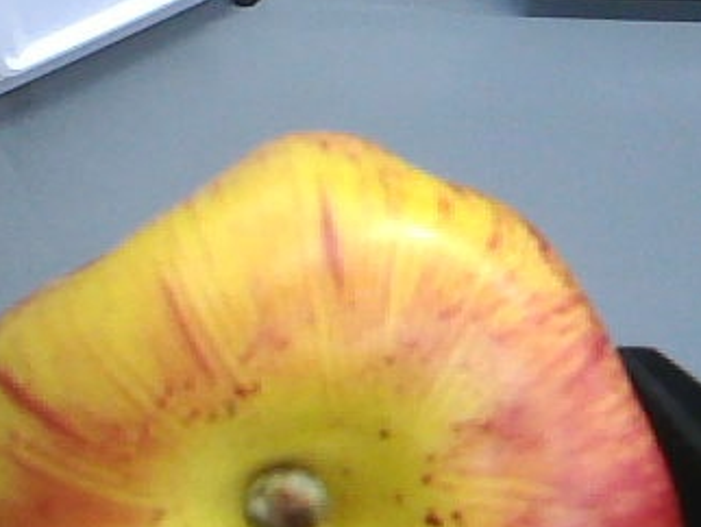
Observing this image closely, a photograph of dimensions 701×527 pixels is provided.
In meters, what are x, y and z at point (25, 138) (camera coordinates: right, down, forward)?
(-0.408, -0.156, 1.326)

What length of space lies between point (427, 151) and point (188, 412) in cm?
125.2

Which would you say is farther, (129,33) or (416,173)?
(129,33)

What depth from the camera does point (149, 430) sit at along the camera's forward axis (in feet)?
0.308

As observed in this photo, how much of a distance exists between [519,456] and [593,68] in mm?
1364

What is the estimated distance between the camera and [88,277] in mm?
100

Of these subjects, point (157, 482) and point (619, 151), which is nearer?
point (157, 482)

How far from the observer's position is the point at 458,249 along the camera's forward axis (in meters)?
0.098

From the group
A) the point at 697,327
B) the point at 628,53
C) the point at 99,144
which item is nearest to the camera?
the point at 697,327

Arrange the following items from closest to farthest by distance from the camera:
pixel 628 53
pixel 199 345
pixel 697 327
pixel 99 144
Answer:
pixel 199 345, pixel 697 327, pixel 99 144, pixel 628 53

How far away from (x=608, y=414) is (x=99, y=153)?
1272 mm

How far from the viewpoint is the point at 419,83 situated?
4.529 feet

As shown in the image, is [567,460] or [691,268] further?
[691,268]

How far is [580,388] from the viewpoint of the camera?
99 mm

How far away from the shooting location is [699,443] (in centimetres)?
10.1

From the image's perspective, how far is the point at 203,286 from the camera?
95 millimetres

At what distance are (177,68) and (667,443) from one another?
133.4 centimetres

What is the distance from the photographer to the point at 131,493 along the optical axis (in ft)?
0.309

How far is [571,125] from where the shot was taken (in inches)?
53.28

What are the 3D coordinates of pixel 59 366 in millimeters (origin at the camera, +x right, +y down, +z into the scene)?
(-26, 9, 95)

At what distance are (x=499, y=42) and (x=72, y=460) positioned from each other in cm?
137.8

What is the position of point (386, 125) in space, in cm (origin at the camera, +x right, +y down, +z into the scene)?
(4.5, -17.4, 134.8)

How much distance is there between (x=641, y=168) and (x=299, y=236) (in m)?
1.285
